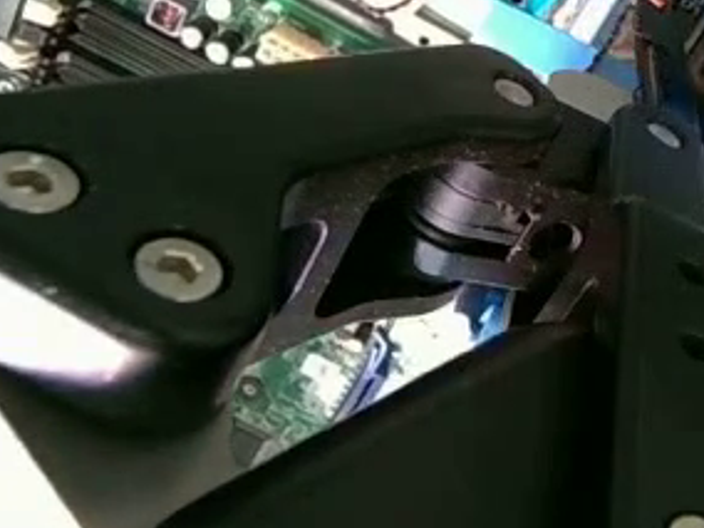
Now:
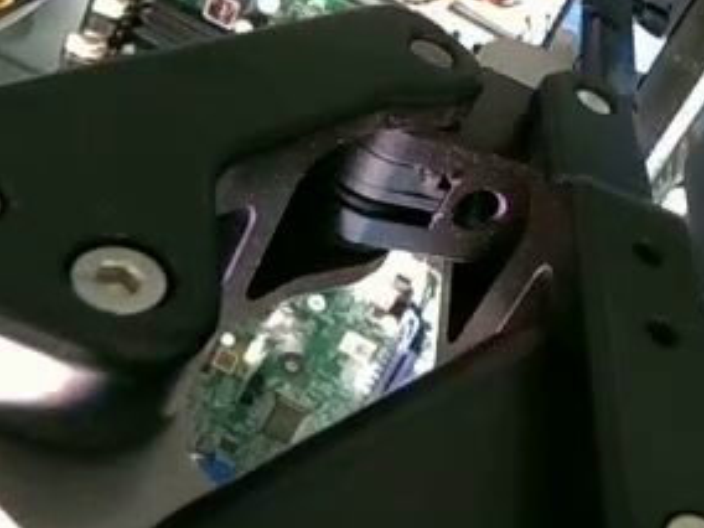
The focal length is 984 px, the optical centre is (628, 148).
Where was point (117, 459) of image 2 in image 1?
on the gripper
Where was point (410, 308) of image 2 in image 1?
[376, 332]
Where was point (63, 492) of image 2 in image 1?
on the gripper
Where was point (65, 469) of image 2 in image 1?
on the gripper
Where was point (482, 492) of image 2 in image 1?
on the gripper
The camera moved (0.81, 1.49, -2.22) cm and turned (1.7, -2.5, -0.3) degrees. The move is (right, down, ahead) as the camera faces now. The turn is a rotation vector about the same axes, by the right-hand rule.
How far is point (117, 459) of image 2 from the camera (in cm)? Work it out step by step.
Same point in image 1: it moves with the camera, so can't triangulate
Depth by eye ≈ 6.6 cm
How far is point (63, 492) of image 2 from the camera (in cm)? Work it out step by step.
Same point in image 1: it moves with the camera, so can't triangulate
Depth by eye ≈ 6.3 cm
